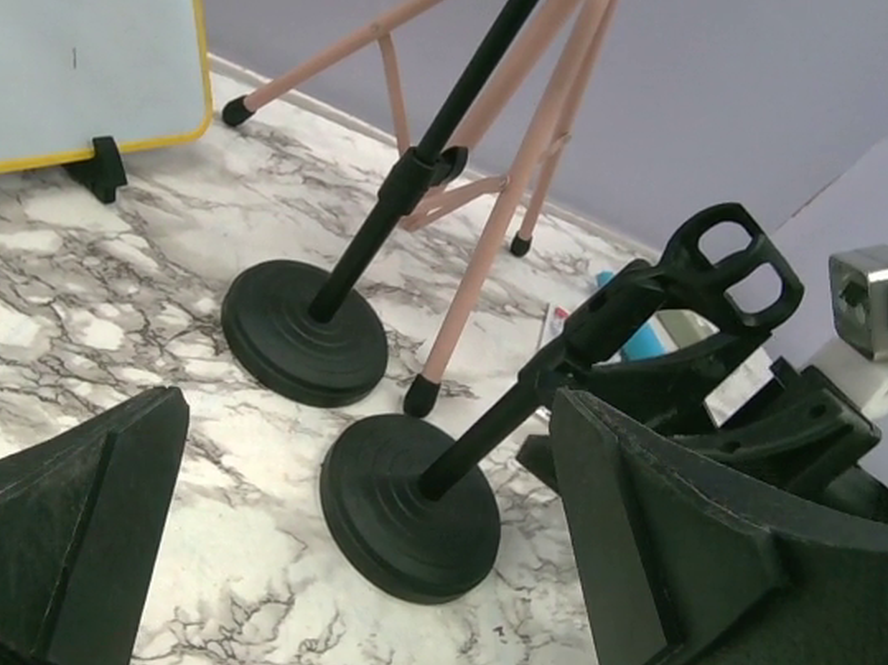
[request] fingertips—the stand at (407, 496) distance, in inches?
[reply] 8 in
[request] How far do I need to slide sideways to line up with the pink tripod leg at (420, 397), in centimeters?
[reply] right 2 cm
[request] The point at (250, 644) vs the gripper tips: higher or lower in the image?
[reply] lower
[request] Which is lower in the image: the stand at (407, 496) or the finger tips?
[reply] the stand at (407, 496)
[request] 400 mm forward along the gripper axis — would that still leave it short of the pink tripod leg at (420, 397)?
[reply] no
